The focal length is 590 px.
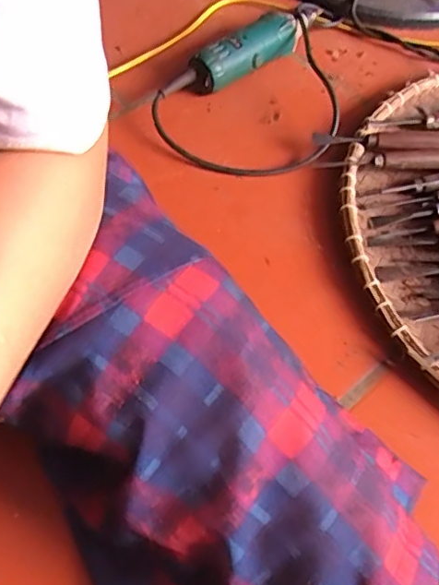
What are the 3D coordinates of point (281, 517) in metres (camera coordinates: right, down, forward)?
(0.032, 0.115, 0.306)

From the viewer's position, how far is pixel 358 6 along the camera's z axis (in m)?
0.767

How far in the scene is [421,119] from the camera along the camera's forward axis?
25.97 inches

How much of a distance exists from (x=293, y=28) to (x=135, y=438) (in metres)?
0.590

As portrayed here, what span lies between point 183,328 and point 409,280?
0.993 feet

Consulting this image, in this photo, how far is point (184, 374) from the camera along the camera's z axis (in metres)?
0.305

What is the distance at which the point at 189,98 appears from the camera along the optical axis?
685mm

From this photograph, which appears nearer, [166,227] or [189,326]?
[189,326]

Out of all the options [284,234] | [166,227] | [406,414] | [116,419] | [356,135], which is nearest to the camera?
[116,419]

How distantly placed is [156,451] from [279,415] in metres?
0.066

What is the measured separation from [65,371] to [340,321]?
0.913 feet

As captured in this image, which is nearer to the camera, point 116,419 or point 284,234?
point 116,419

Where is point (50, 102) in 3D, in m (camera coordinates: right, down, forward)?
(-0.077, -0.087, 0.267)

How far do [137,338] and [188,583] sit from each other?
0.163 m

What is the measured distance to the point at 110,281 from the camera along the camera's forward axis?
0.314 meters

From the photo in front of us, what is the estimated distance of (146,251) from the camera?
12.89 inches

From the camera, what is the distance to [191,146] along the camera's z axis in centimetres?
62.6

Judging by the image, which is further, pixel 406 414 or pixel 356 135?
pixel 356 135

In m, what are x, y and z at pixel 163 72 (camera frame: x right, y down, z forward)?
(-0.068, -0.267, 0.704)

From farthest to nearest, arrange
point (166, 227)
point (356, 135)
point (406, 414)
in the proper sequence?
point (356, 135) → point (406, 414) → point (166, 227)

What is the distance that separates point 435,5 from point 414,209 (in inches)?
14.73

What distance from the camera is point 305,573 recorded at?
30.3cm

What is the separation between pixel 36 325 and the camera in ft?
0.895
